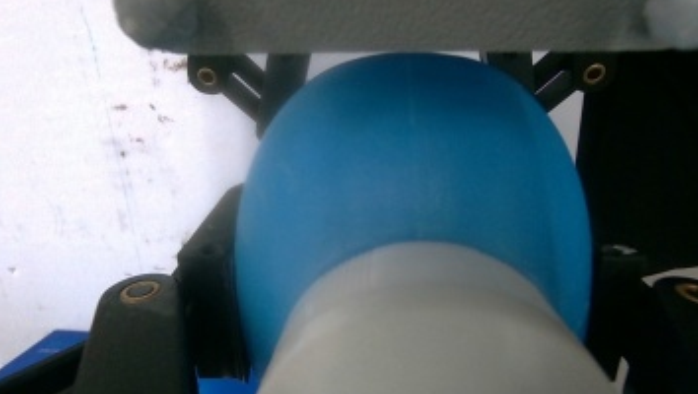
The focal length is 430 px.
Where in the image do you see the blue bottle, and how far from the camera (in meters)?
(415, 203), 0.073 meters

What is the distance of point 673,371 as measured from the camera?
70 millimetres

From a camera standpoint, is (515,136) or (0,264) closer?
(515,136)

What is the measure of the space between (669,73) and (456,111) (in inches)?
13.97

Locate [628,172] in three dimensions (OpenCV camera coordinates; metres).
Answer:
(0.229, -0.020, 0.349)

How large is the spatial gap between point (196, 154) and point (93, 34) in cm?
9.7

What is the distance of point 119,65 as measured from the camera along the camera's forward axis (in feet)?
0.897

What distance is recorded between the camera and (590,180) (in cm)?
35.5

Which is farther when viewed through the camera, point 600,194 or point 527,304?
point 600,194

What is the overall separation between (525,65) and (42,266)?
1.225ft

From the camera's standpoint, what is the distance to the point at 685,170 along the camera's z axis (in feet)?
1.108

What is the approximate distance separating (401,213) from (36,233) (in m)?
0.352

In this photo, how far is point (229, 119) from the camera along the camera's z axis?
27.4cm

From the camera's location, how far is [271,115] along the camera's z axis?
115mm

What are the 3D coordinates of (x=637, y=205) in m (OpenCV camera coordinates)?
(0.239, 0.007, 0.351)

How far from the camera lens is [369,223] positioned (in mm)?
72

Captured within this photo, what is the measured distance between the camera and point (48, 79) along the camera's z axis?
283 millimetres

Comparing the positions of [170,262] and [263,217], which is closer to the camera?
[263,217]
